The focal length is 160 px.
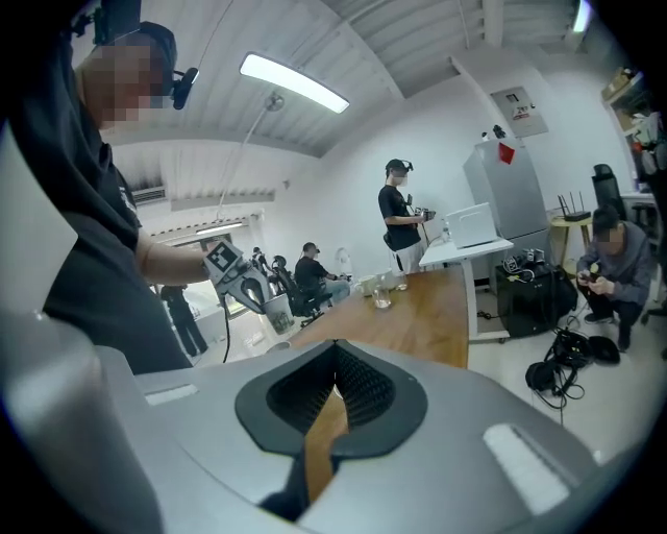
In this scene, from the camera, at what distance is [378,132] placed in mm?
1905

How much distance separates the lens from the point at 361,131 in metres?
2.059

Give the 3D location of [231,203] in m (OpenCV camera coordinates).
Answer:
(-2.354, -1.312, 3.096)

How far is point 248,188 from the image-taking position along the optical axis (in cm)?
310.5

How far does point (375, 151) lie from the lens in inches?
79.86

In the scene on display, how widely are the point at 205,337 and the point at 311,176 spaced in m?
3.936

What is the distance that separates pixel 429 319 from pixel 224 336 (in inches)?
151.16

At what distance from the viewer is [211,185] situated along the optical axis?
2.354 m

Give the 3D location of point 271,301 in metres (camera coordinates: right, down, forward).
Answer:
(-0.153, 0.098, 0.358)

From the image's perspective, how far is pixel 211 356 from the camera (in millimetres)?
2012

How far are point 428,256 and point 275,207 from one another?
153.07 inches

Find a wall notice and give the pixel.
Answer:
[513,110]

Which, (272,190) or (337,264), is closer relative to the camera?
(337,264)

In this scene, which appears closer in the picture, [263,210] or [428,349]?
[428,349]

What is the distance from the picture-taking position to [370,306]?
2.243 feet

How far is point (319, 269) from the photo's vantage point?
7.097ft

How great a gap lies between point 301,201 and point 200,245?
338.1cm

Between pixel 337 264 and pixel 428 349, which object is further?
pixel 337 264
